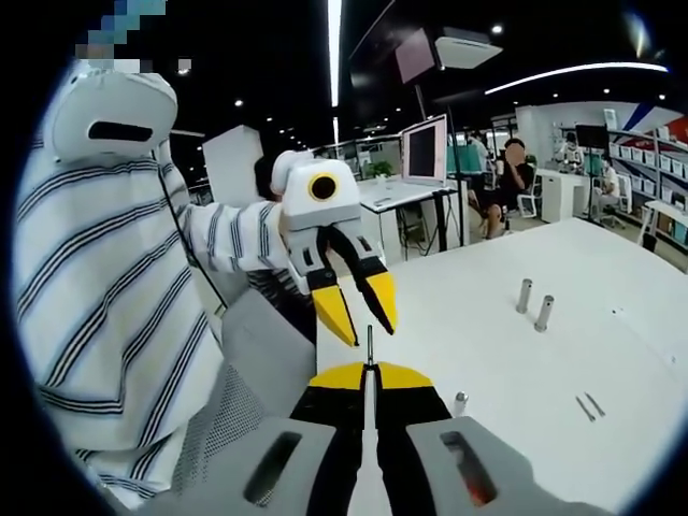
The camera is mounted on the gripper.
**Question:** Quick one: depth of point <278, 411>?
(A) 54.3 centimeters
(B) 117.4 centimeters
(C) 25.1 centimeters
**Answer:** (C)

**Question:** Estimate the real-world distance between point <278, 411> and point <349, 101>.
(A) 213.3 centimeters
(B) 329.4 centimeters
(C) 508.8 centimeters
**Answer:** (C)

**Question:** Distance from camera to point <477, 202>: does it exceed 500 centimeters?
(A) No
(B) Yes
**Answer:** (A)

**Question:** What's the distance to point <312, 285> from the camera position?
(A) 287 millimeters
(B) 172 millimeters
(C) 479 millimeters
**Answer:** (B)

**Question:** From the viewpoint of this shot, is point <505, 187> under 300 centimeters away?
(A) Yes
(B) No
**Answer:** (A)

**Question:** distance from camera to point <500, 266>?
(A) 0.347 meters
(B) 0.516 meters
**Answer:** (B)

